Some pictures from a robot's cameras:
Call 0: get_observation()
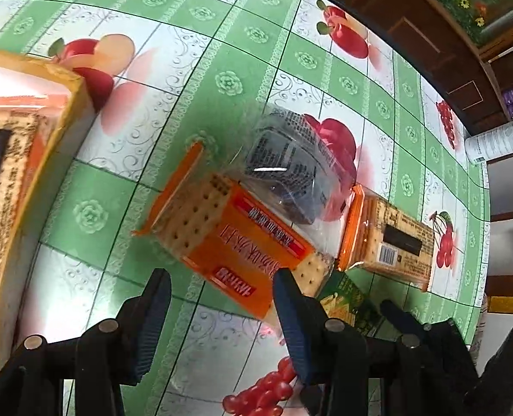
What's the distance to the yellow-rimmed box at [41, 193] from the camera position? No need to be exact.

4 inches

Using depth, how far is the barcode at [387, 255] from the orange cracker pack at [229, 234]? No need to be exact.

5 inches

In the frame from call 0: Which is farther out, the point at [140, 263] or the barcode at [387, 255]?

the barcode at [387, 255]

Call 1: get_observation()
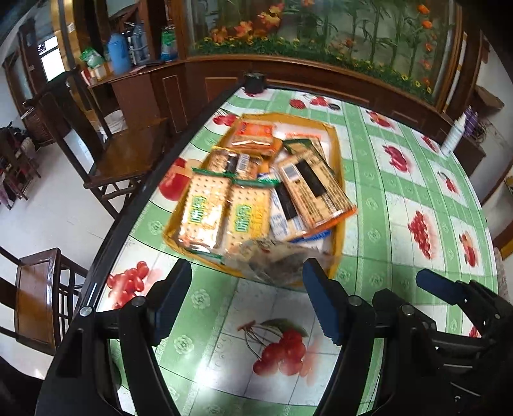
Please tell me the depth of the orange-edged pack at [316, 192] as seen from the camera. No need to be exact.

8 inches

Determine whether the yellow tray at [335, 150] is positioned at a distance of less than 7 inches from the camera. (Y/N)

N

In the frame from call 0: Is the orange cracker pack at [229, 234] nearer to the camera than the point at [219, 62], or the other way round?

the orange cracker pack at [229, 234]

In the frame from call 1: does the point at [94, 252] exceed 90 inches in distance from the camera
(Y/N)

N

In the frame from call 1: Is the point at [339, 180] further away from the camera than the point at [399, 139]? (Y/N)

N

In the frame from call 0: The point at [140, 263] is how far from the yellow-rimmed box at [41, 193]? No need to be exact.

3 inches

